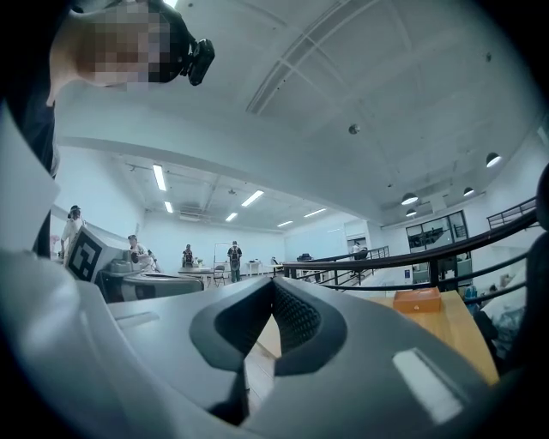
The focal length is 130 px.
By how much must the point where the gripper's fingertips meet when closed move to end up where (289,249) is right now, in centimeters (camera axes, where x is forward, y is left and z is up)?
(588.9, -68.3, -164.3)

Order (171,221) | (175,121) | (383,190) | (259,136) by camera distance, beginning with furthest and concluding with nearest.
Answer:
(171,221) > (383,190) > (259,136) > (175,121)

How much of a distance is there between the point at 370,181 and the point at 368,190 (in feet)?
1.71

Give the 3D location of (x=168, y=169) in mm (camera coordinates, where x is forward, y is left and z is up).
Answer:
(2928, 2999, 1265)

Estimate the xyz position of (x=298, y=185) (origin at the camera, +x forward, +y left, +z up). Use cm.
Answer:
(218.7, -39.4, 49.6)

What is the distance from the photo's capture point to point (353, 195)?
11.570ft

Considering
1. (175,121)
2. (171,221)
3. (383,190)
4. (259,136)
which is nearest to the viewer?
(175,121)

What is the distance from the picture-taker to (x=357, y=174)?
3.47 meters

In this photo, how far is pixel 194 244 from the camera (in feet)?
16.62

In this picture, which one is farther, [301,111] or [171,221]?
[171,221]

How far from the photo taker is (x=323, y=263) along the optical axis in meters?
1.24

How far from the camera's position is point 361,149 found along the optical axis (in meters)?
2.67

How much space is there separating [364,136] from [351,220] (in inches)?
138.68

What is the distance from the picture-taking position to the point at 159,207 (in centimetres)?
454.1

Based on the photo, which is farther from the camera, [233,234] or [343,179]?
[233,234]

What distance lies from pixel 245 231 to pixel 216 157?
4.99m

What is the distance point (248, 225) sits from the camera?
20.077 feet

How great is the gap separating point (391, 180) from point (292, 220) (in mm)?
4293

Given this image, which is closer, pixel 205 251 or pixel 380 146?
pixel 380 146

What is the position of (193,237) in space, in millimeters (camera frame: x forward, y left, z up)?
(5144, 3627, -1014)

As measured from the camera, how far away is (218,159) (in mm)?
1447

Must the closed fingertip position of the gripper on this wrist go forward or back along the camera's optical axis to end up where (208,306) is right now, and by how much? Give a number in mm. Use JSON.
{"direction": "back", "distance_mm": 48}

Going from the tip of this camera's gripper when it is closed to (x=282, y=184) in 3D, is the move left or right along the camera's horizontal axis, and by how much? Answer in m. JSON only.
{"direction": "right", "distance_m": 0.121}

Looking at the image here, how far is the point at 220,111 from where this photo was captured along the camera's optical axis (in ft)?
5.40

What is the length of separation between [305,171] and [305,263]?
1.74 metres

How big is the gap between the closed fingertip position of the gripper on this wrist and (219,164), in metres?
1.63

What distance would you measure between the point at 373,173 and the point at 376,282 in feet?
10.47
